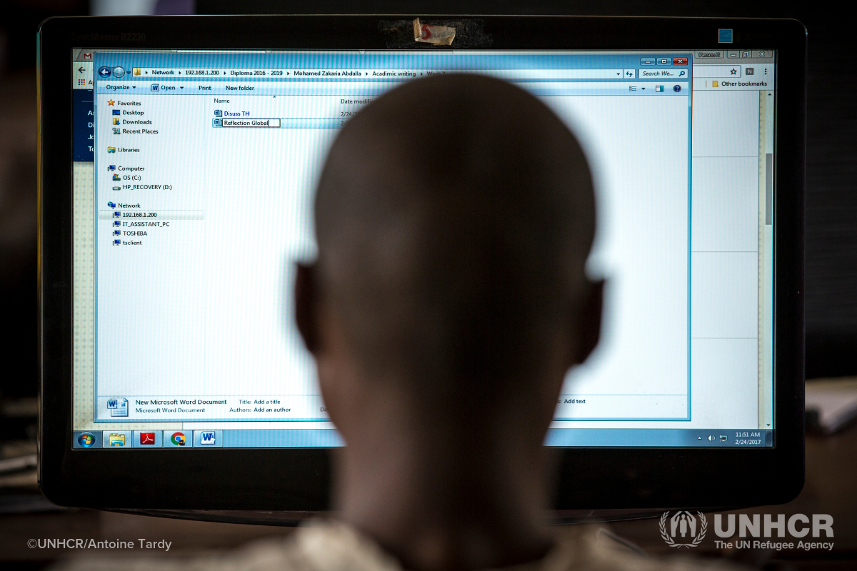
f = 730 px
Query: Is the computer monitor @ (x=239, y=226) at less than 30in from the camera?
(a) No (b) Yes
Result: b
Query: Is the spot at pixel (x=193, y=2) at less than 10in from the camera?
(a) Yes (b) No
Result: b
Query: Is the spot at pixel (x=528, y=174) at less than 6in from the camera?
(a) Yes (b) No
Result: b
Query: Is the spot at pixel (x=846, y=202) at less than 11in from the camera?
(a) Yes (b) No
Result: b
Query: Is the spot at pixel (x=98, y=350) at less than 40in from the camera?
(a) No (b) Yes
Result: b
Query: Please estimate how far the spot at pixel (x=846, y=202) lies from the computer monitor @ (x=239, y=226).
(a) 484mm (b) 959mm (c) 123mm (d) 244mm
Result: a
